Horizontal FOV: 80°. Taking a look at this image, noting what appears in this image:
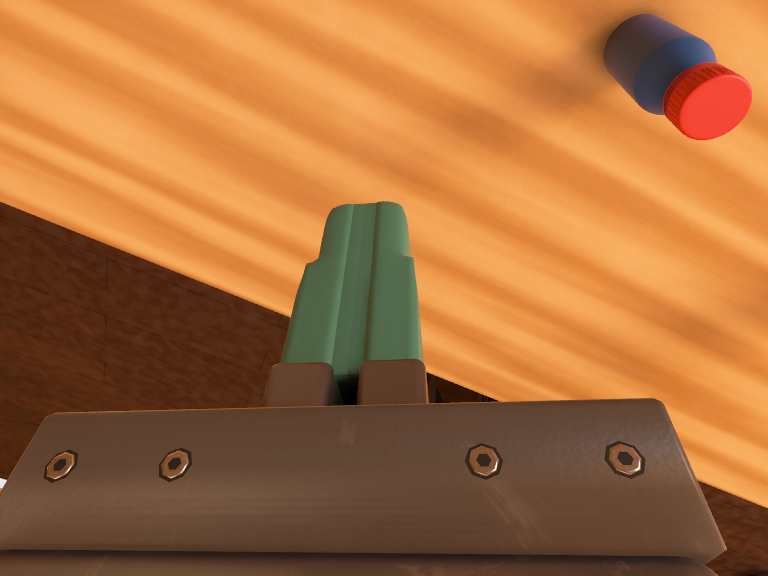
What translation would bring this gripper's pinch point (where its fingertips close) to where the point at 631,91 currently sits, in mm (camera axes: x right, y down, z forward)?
(115, -80, 76)

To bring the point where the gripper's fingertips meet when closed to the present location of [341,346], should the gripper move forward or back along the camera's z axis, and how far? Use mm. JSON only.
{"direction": "back", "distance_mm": 45}

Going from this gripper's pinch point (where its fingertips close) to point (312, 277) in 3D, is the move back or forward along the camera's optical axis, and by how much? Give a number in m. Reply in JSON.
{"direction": "back", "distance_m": 0.032}

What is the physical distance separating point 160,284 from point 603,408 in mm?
1572

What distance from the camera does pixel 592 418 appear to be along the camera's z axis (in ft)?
0.206

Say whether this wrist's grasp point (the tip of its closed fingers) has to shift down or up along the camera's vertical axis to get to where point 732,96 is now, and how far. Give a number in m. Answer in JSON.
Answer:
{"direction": "up", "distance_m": 0.059}

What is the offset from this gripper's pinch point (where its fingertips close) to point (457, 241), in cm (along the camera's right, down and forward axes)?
(5.7, -2.5, 20.4)

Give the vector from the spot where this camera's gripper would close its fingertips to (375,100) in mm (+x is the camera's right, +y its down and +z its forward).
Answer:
(-3, -106, 148)

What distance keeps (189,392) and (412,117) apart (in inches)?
70.61

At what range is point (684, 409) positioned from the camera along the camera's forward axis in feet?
1.366

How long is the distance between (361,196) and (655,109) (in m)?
0.183

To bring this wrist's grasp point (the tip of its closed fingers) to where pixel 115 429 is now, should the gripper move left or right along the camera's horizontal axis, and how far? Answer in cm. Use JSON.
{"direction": "left", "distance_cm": 3.9}

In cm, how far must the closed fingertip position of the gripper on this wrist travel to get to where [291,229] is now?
23.0

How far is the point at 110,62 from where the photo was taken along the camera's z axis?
0.286m

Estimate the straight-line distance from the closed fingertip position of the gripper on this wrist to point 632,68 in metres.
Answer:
0.162

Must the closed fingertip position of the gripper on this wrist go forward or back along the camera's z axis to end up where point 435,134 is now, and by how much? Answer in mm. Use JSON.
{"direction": "forward", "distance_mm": 157}

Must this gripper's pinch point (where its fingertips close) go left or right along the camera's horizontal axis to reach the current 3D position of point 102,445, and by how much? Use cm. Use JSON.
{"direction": "left", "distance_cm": 4.0}

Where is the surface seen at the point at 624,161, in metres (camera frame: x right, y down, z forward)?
(0.149, -0.078, 0.283)

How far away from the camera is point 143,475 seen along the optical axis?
64 millimetres

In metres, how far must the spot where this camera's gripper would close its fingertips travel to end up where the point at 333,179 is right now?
0.200
